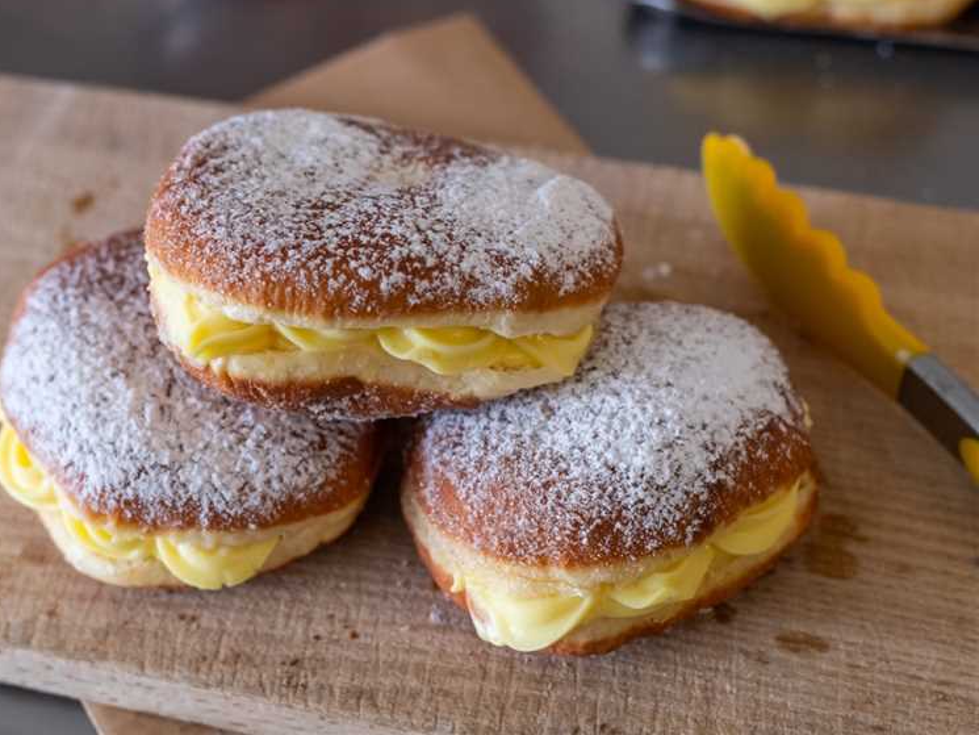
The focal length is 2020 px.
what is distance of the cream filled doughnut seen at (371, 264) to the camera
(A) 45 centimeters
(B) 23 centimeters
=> (A) 45 centimeters
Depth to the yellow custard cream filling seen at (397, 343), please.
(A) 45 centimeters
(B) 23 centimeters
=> (A) 45 centimeters
